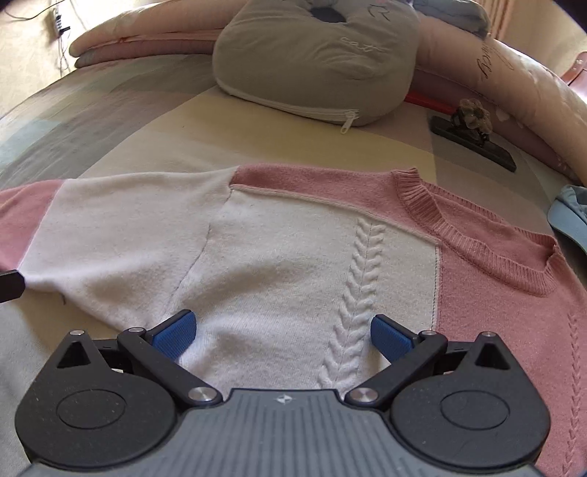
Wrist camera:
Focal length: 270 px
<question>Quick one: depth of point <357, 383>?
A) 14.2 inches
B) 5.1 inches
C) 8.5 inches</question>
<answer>B</answer>
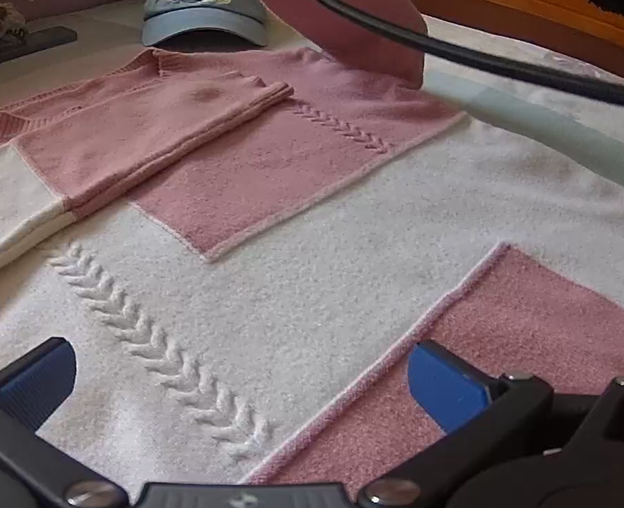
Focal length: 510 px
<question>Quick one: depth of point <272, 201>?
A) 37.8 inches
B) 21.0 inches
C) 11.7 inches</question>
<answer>C</answer>
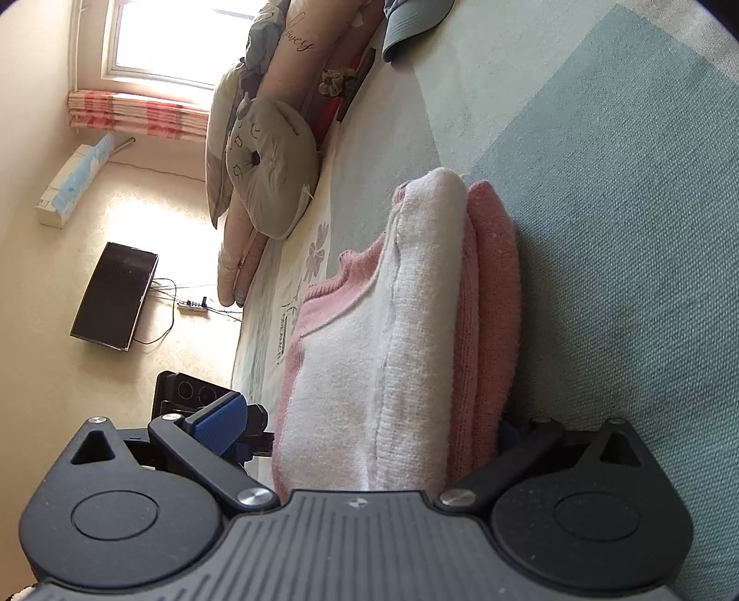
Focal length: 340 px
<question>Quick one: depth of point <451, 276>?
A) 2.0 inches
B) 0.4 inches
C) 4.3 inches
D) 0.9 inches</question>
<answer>C</answer>
